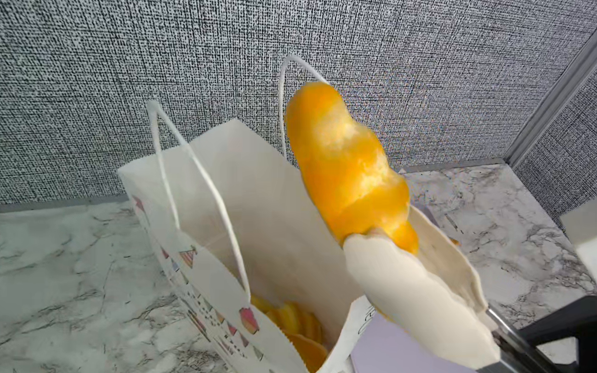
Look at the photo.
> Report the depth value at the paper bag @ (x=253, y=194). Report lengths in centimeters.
37.7
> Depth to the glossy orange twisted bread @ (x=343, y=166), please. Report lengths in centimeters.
14.2
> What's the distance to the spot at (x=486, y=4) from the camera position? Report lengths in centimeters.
53.9
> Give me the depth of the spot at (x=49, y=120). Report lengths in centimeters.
51.5
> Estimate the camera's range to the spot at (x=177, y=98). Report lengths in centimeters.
53.6
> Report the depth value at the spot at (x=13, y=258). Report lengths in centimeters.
49.6
